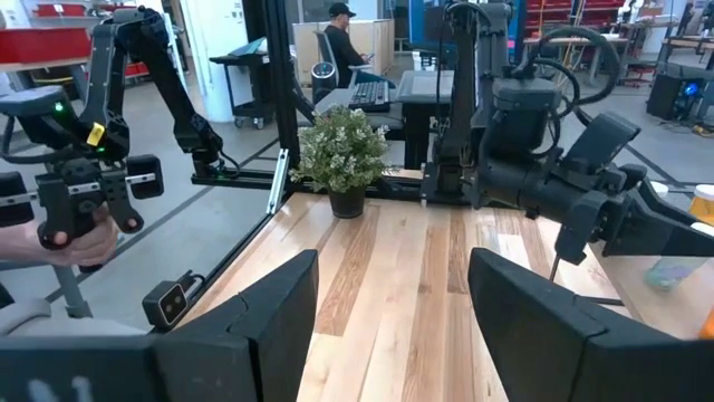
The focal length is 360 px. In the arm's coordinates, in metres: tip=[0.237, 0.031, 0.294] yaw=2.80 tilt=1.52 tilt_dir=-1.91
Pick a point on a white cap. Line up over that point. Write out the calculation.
White cap: pixel (661, 193)
Spot straight below the gripper: below the image
Offset right in the image ≈ 0.286 m
Offset up in the image ≈ 0.238 m
Image right, in the arm's axes = (cos(yaw), sin(yaw)) = (cos(2.80), sin(2.80)) = (-0.942, 0.335)
Image up, in the arm's axes = (-sin(yaw), cos(yaw)) = (-0.335, -0.942)
Move = offset right × image right + offset up × image up = 0.286 × (-0.942, 0.335) + 0.238 × (-0.335, -0.942) = (-0.349, -0.128) m
New position = tip + move = (0.237, 0.031) + (-0.349, -0.128) = (-0.112, -0.097) m
Length of the move = √((-0.349)² + (-0.128)²) = 0.372 m
Lined up to begin with (within 0.02 m)? 0.372 ≥ 0.02, so no
